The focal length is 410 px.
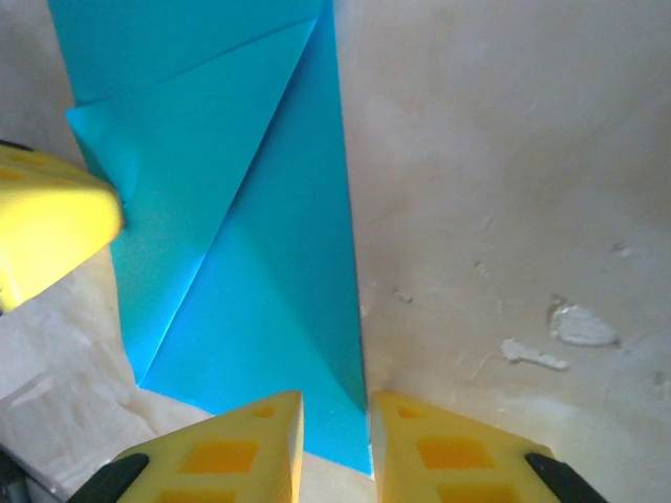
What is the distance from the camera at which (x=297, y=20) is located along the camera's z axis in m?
0.080

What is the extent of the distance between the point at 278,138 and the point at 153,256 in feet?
0.207

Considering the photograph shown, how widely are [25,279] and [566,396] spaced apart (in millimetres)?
129

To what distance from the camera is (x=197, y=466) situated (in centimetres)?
6.7

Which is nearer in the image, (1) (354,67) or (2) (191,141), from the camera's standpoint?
(1) (354,67)

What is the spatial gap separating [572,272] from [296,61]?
65mm

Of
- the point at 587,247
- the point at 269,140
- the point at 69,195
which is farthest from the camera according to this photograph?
the point at 69,195

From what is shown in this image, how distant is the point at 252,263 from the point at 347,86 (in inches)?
1.93

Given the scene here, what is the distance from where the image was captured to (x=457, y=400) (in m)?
0.083

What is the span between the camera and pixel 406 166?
0.076 m

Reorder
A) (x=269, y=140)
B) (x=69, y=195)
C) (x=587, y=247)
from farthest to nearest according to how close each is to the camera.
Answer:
(x=69, y=195) > (x=269, y=140) > (x=587, y=247)

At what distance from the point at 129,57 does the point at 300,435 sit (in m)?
0.107

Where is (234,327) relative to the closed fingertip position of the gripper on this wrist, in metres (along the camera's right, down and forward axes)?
(-0.029, -0.015, 0.022)

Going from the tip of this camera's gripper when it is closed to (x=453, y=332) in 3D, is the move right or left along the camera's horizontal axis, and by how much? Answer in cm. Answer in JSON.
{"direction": "right", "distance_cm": 2.2}

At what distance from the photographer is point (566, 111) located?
0.060 m

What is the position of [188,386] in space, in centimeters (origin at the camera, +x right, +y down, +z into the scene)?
(-4.9, 4.3, 13.7)

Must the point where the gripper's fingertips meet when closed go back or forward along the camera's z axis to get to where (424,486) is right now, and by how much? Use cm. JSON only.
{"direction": "back", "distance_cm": 3.7}

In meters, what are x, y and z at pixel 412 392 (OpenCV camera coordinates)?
(0.016, 0.029, 0.088)

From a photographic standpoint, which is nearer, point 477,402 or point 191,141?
point 477,402

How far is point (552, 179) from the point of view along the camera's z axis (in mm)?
64

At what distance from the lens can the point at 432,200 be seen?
0.246 feet

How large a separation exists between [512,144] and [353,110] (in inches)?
1.17

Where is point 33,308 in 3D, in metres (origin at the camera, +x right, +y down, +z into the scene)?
(-0.145, 0.025, 0.196)

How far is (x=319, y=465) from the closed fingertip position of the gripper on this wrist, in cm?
2.8

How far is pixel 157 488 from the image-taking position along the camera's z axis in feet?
0.185

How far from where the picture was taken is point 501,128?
66 mm

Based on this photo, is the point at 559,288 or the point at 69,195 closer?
the point at 559,288
